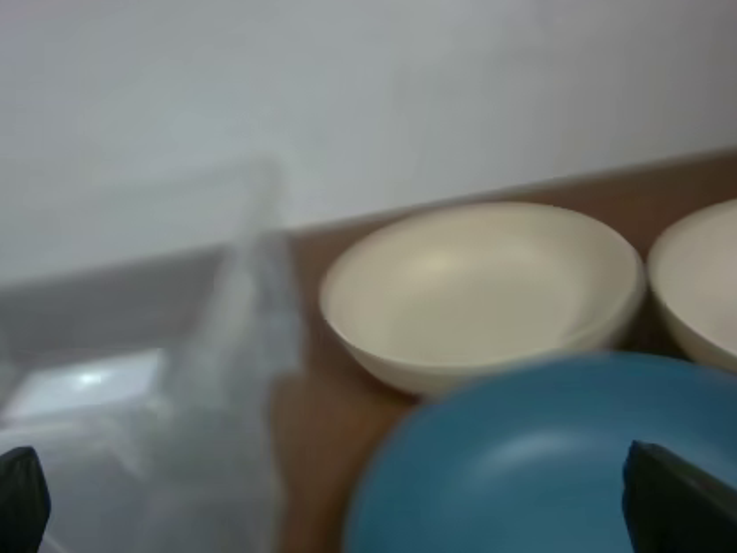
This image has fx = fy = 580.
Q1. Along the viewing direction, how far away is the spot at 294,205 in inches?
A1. 24.7

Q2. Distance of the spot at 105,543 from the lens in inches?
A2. 9.3

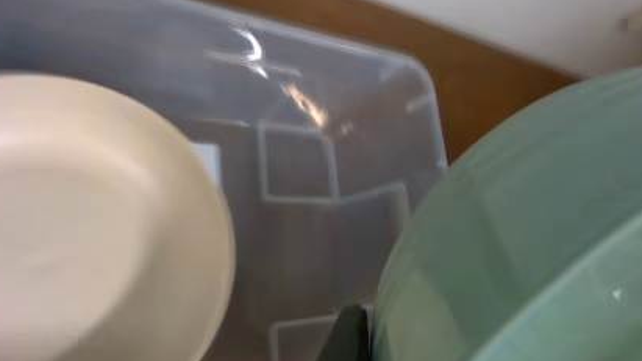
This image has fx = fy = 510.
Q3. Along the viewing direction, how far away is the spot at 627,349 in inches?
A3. 5.4

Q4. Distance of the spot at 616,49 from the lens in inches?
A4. 29.2

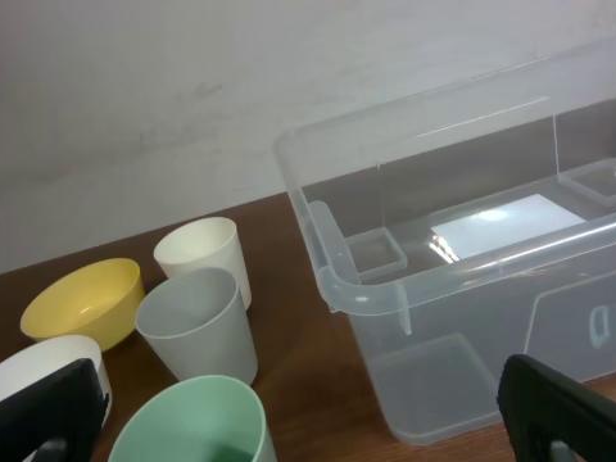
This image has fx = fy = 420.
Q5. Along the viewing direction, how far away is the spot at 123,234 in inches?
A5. 24.8

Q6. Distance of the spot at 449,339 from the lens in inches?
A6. 8.0

